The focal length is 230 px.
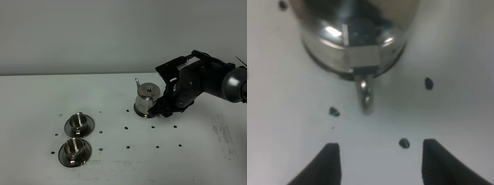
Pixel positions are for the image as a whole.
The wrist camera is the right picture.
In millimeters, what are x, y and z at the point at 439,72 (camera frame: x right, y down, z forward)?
(64, -20, 225)

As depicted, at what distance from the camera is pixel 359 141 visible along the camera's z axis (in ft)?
0.714

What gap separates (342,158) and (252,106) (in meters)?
0.093

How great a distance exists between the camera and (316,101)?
21.5 cm

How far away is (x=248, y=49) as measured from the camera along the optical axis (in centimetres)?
21.1

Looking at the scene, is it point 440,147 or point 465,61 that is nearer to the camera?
point 440,147

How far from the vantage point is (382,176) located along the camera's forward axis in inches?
8.63

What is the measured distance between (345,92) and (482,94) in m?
0.131

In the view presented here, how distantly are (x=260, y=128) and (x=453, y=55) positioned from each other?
0.190m

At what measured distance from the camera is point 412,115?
222 millimetres

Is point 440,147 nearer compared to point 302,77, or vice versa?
point 440,147

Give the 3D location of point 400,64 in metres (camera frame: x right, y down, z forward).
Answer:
(0.027, -0.026, 0.222)

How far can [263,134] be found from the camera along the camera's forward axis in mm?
211

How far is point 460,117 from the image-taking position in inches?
8.91

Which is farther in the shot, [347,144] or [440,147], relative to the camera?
[347,144]

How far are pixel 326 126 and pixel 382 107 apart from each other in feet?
0.180

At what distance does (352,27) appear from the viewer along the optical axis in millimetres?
123
